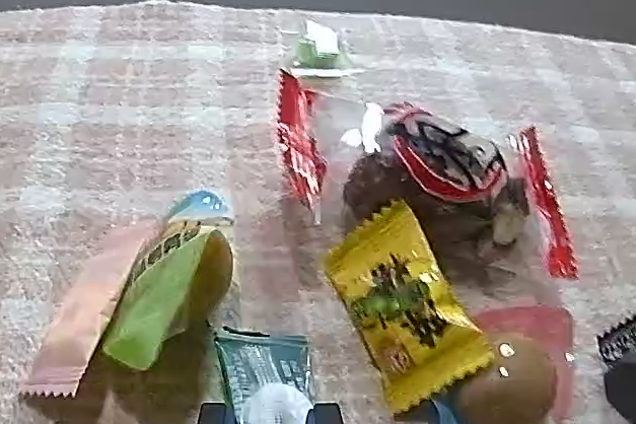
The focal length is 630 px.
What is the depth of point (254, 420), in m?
0.129
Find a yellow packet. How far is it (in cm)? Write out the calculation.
Pixel: (420, 337)
Endpoints: (358, 329), (446, 280)
Size in the image = √((446 - 358)² + (329 - 280)²) = 101 px
Actual size ≈ 2.4 cm
Distance from the camera = focal length · actual size / size in the image = 630 · 2.4 / 101 = 15.0 cm
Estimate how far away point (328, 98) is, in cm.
20.8
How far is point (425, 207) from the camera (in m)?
0.152
